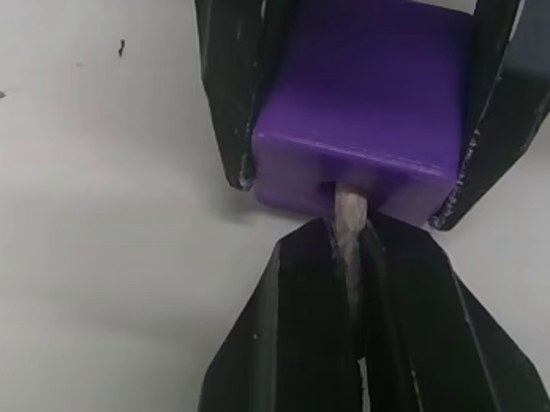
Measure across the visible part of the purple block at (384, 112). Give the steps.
True size ≈ 2.6 cm
Edge pixels: (274, 88), (460, 129)
Apparent size = √((460 − 274)² + (129 − 88)²) = 190 px
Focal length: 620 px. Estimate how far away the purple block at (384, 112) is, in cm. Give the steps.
Distance = focal length × true size / apparent size = 620 × 2.6 / 190 = 8.5 cm
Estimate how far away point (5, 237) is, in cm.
10.6
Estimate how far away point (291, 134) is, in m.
0.085
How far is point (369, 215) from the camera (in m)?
0.093
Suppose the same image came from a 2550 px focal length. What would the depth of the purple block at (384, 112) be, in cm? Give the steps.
Distance = focal length × true size / apparent size = 2550 × 2.6 / 190 = 34.9 cm
